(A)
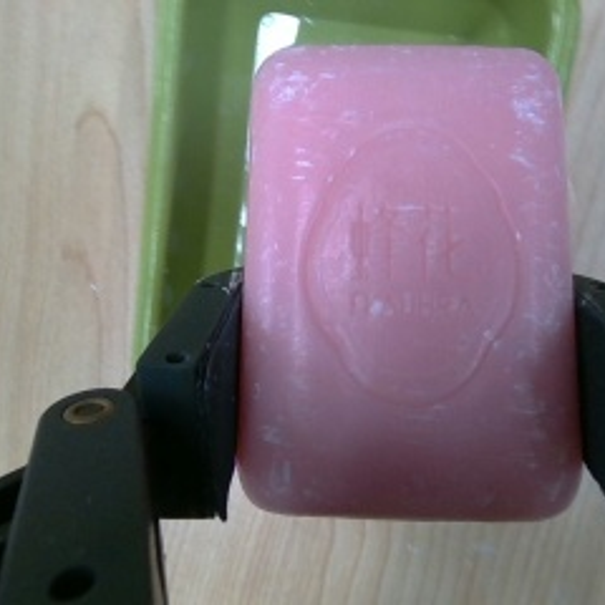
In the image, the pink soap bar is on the right.
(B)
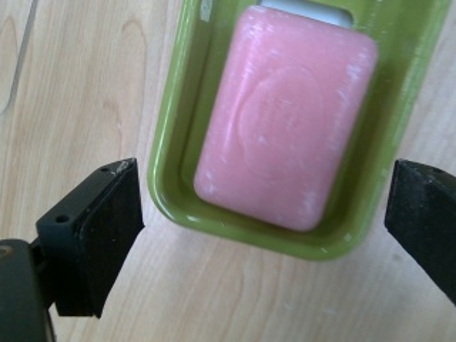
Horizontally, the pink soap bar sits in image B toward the right.
